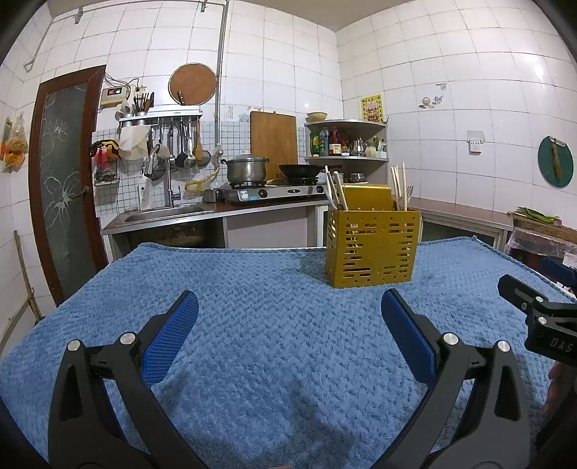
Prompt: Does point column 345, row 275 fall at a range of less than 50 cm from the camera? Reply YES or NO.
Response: YES

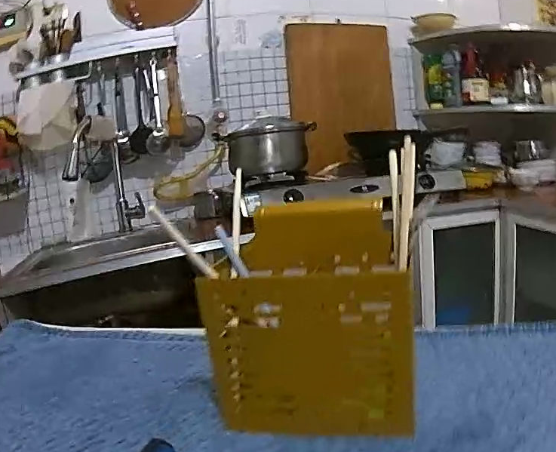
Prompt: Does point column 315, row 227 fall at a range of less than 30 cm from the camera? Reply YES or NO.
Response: NO

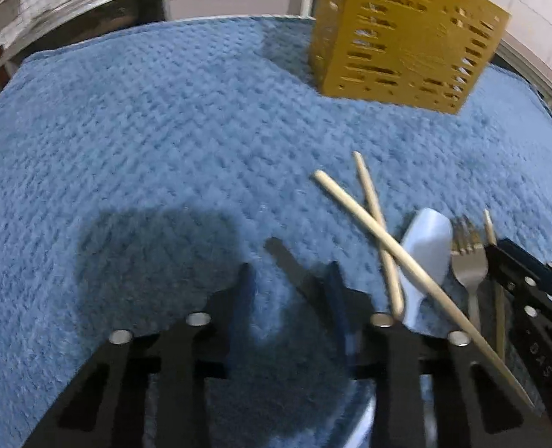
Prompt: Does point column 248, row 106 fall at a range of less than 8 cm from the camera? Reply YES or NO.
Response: NO

